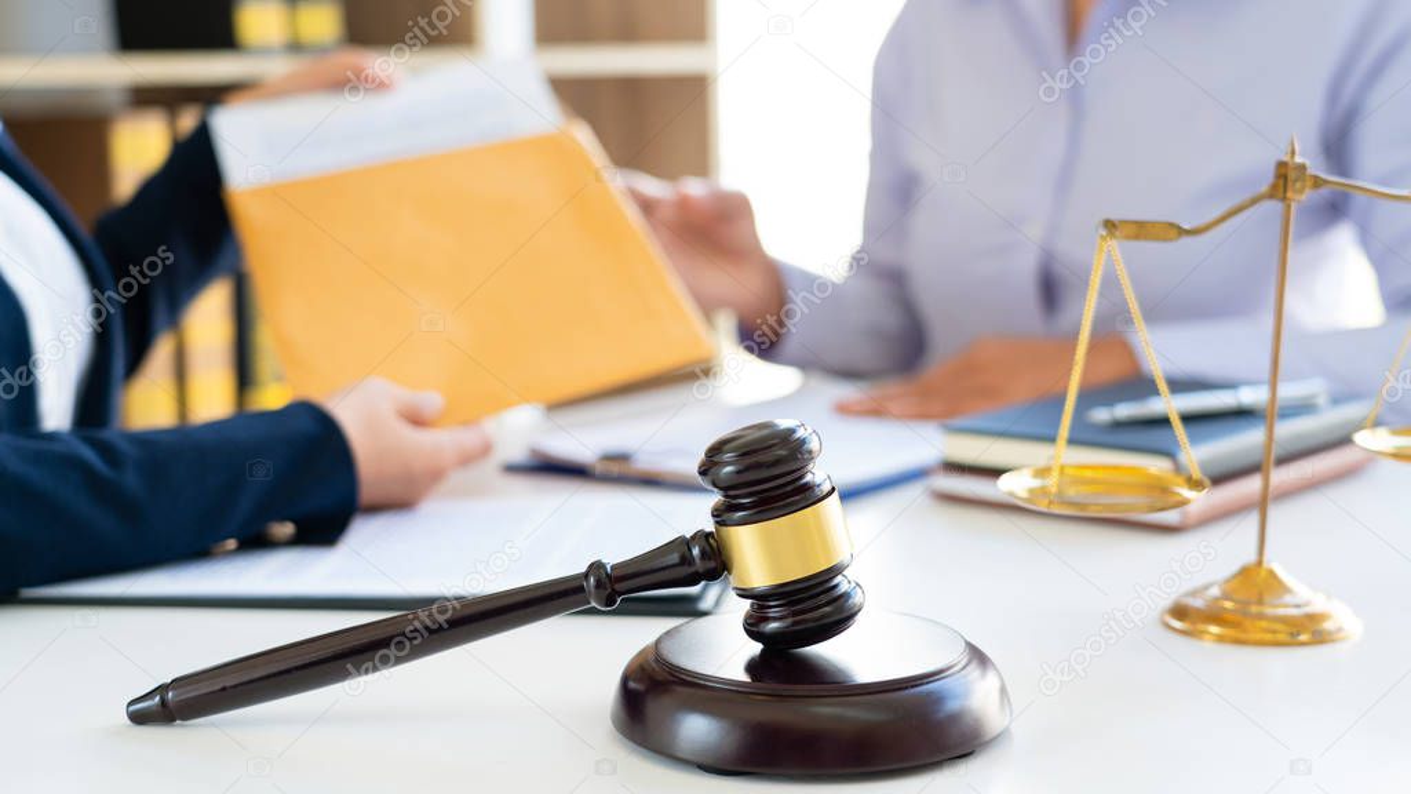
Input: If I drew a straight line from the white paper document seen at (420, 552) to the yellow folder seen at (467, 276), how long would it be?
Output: 22.1 cm
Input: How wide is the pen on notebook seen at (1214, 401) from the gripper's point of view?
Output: 1.0 cm
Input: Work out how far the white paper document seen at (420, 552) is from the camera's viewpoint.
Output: 89.2 cm
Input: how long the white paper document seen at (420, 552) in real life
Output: 28.1 cm
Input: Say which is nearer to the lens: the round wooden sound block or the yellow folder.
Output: The round wooden sound block
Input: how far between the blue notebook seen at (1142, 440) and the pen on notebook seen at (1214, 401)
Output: 7.1 cm
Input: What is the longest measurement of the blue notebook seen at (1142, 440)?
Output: 18.2 cm
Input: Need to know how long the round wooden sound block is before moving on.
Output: 12.6 cm
